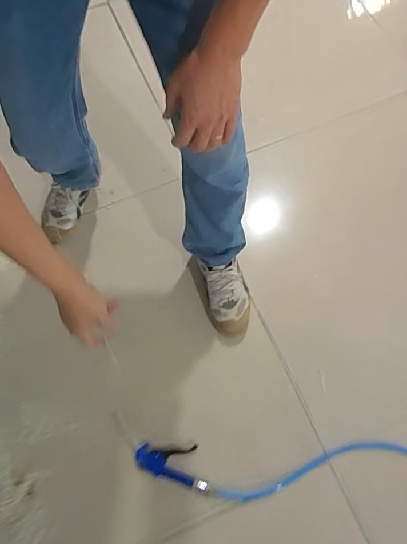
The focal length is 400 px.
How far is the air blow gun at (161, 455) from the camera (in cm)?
87.5
